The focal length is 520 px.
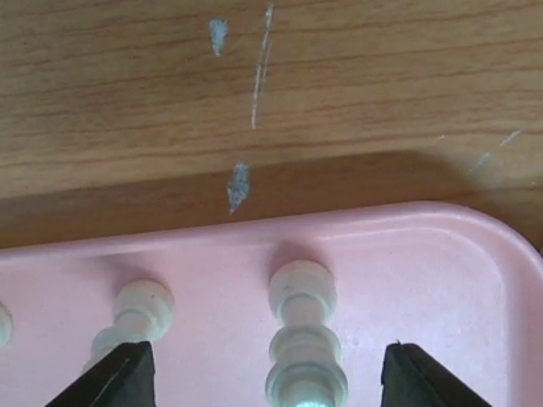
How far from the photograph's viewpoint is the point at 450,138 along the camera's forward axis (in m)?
0.130

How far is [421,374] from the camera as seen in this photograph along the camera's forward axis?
7.8 centimetres

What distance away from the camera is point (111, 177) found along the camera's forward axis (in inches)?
5.36

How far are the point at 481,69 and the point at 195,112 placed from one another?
0.071 m

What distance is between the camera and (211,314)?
0.476 ft

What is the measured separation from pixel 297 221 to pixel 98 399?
68 mm

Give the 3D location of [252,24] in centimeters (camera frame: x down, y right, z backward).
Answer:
(-4.3, -0.5, -12.3)

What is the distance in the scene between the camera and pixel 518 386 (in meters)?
0.145

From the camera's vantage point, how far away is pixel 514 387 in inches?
5.76

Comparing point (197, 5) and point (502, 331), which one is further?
point (502, 331)

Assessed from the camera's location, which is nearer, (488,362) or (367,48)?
(367,48)

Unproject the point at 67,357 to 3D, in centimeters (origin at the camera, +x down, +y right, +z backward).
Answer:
(4.5, -6.0, -15.1)

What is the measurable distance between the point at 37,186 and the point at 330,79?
8.2cm

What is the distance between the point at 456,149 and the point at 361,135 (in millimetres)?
24

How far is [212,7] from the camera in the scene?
0.122m

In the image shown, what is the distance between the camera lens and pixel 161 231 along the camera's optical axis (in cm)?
14.0

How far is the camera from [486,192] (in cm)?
13.4

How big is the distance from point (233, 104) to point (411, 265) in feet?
0.207

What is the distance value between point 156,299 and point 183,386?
3.3cm

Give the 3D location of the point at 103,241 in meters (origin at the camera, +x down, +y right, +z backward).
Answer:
(0.010, -0.042, -0.129)
